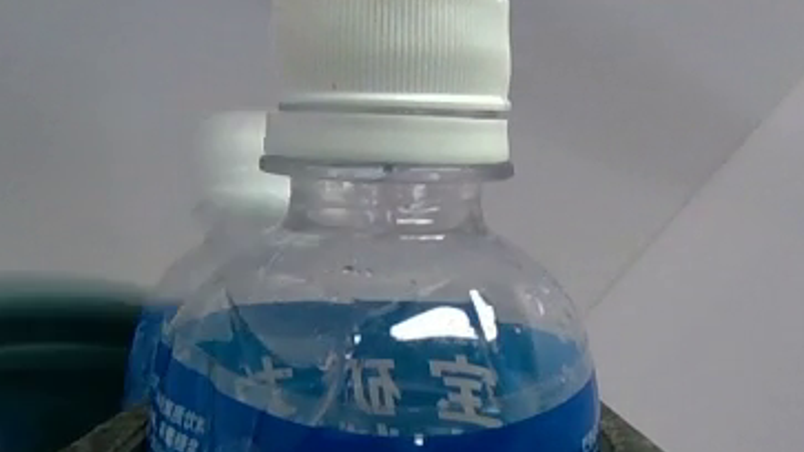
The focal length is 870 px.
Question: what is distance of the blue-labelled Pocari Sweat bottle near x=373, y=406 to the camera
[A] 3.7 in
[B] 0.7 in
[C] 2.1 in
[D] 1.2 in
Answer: A

